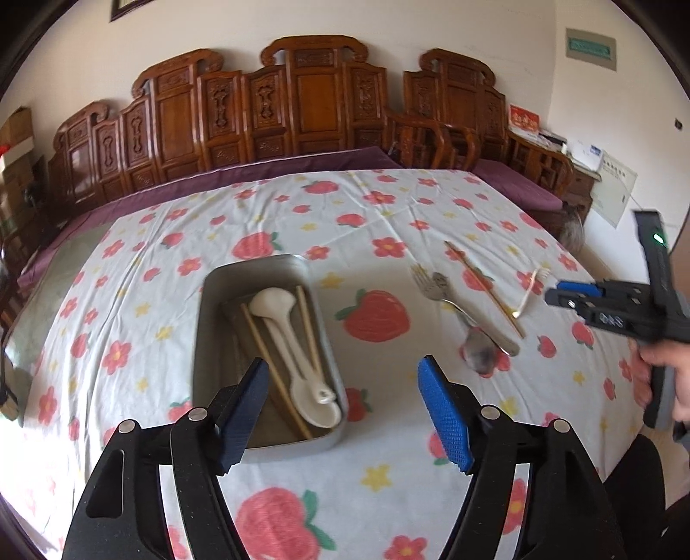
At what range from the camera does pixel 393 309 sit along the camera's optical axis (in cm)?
31.0

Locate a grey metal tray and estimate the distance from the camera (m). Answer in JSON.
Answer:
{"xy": [207, 327], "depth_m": 0.243}

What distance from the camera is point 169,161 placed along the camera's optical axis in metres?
0.972

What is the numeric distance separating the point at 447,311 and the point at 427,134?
810 mm

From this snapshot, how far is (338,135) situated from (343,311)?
43.64 inches

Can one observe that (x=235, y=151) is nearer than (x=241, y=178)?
No

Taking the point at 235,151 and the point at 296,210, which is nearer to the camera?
the point at 296,210

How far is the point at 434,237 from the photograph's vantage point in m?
0.422

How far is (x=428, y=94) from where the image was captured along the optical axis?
1046 mm

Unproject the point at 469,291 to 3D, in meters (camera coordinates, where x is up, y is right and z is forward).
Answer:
(0.002, 0.170, 0.332)

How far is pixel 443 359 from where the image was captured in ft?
0.854

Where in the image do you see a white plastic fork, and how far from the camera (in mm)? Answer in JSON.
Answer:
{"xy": [530, 288], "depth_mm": 338}

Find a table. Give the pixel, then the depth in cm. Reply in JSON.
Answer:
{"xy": [388, 224], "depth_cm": 44.5}

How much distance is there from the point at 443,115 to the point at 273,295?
1392 mm

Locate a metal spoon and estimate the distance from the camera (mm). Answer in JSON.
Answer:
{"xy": [481, 351], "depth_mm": 254}

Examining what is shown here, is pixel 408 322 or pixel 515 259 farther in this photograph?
pixel 515 259

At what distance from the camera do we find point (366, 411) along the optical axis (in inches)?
8.79

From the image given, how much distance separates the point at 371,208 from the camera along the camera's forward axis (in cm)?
48.5

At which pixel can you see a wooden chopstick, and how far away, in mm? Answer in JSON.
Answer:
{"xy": [484, 288], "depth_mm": 334}

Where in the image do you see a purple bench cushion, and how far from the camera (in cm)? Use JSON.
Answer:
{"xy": [242, 172], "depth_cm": 97.1}

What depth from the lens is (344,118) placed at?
106.1cm

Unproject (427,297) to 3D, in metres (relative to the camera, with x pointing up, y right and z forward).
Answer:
(-0.005, 0.105, 0.324)

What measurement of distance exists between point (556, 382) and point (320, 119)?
128.6 cm
